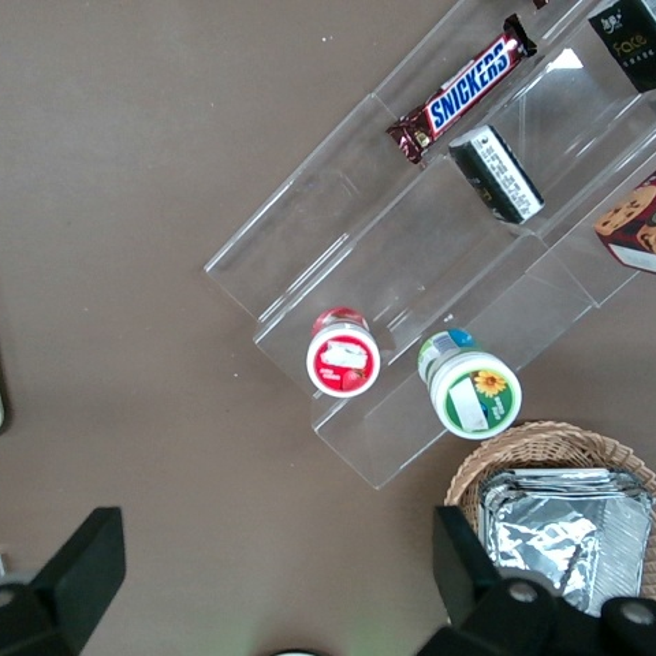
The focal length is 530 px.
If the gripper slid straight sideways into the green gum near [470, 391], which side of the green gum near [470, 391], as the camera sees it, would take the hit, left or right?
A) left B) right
A
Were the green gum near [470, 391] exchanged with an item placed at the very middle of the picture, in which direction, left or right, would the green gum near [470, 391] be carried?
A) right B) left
B
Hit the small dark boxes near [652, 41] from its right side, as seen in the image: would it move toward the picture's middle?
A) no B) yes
B
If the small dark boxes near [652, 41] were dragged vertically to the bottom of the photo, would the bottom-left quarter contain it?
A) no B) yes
A
